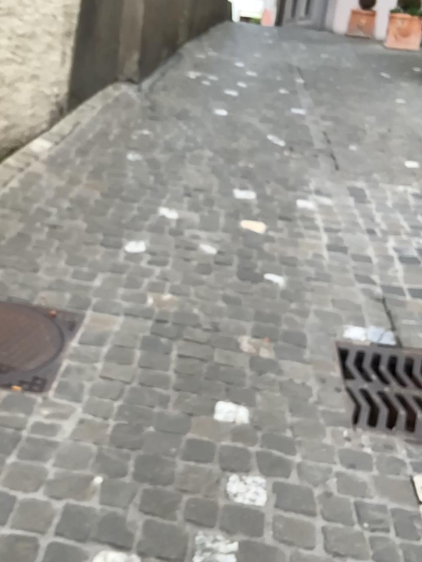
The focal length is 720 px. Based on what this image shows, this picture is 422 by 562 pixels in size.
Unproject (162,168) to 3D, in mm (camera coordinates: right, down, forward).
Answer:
(-268, -625, 3956)

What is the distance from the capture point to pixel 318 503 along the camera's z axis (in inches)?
70.4

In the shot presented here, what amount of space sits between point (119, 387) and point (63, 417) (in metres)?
0.22

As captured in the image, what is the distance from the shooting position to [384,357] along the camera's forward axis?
8.34ft

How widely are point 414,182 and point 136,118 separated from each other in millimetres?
1882

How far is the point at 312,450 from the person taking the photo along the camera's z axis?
1.98 metres

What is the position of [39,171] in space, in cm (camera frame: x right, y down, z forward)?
(-87, -56, 360)

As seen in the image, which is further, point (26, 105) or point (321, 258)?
point (26, 105)

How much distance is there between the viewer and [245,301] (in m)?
2.71

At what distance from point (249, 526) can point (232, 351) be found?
780 mm

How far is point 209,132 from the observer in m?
4.79

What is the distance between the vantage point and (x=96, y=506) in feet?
5.42

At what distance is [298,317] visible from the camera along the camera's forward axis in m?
2.68

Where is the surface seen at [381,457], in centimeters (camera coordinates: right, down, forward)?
(47, 49, 201)

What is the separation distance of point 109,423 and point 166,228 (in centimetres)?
145

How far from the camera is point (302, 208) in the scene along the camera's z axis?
3.74 metres

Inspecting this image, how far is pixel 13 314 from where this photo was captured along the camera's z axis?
7.82 feet

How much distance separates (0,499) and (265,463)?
67 cm

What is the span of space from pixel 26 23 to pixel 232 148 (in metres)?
1.49
